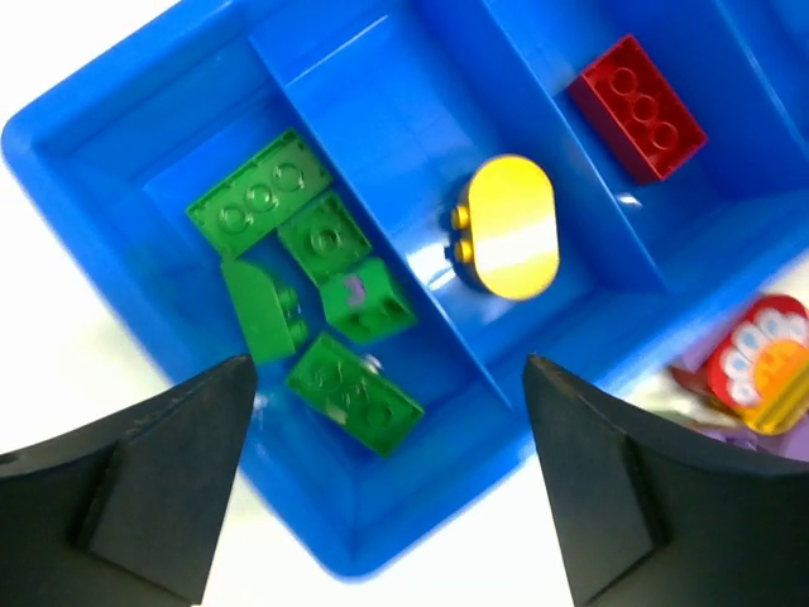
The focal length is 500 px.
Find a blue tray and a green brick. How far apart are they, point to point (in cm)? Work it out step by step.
Blue tray: at (402, 91), depth ≈ 24.6 cm
Green brick: at (330, 376), depth ≈ 24.4 cm
Difference across the image ≈ 14.6 cm
Depth difference = 24.6 − 24.4 = 0.2 cm
Total distance = √(difference across the image² + depth difference²) = √(14.6² + 0.2²) = 14.6 cm
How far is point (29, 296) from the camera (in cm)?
24.0
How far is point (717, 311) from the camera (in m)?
0.18
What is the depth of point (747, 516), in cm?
5.2
